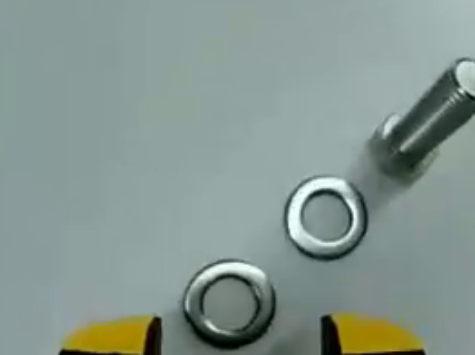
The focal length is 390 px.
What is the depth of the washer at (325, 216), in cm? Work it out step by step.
Physical span ≈ 3.5 cm
Endpoints: (325, 176), (325, 258)
Apparent span = 258 - 176 = 82 px
Distance = focal length × physical span / apparent span = 390 × 3.5 / 82 = 16.6 cm
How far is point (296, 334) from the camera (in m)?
0.141
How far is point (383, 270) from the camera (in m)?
0.151
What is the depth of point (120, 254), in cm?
15.0
